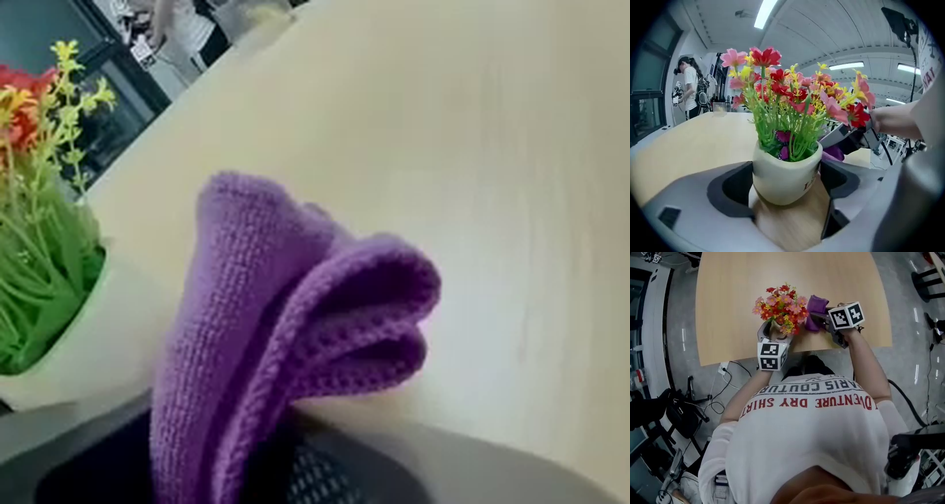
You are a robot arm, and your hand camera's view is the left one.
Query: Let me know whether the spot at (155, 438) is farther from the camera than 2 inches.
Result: yes
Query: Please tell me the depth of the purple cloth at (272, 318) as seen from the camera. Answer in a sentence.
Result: The purple cloth at (272, 318) is at a depth of 3 inches.
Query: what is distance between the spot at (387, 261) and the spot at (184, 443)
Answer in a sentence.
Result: Taking depth into account, the spot at (387, 261) and the spot at (184, 443) are 3 inches apart.
